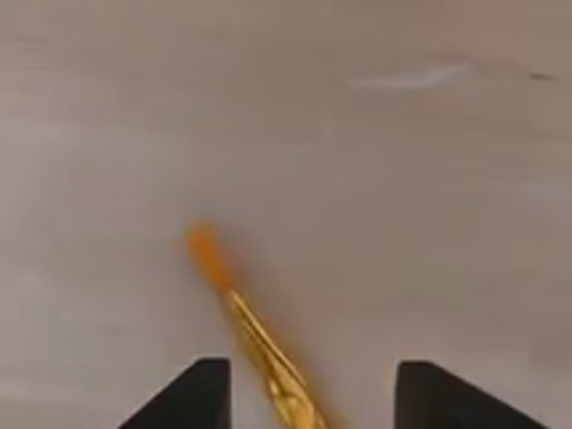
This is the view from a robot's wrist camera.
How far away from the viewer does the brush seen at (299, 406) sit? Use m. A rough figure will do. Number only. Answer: 0.13
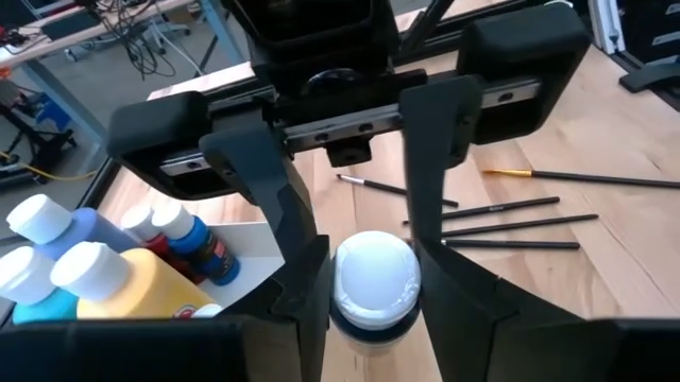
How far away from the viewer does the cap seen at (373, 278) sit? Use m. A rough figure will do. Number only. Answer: 0.10
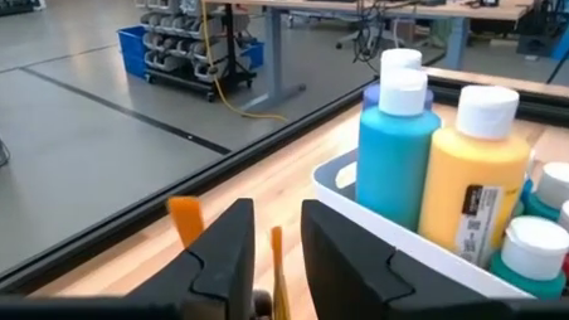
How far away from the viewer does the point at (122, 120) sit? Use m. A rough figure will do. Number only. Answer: 2.79
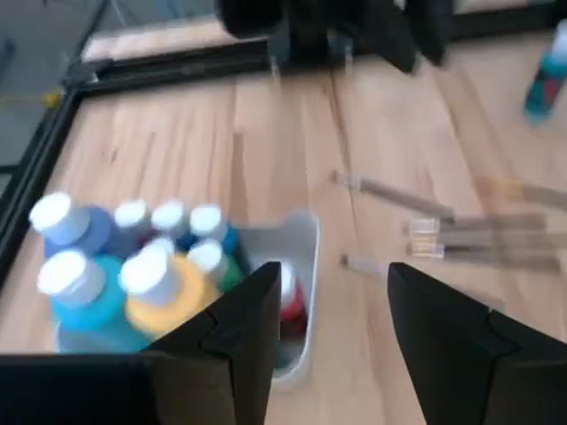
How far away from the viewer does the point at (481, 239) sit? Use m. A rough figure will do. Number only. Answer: 0.37
